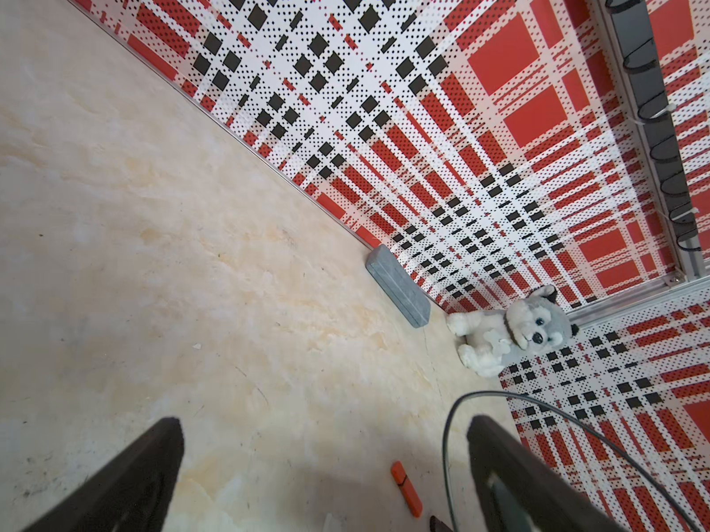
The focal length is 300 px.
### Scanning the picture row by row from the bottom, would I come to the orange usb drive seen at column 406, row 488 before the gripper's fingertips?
yes

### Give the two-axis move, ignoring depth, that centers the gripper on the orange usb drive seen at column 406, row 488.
101 millimetres right / 308 millimetres down

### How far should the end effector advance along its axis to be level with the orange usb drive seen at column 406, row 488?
roughly 148 millimetres

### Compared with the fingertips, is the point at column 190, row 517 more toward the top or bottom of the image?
bottom

